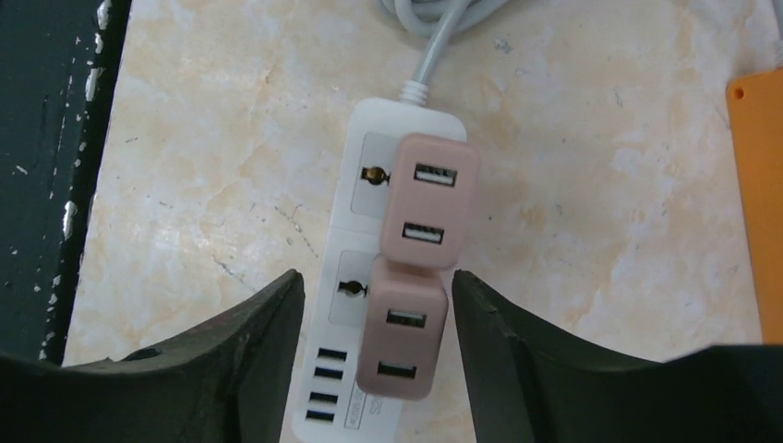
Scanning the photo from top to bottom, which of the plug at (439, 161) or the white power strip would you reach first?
the plug
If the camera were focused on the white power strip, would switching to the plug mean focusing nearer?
yes
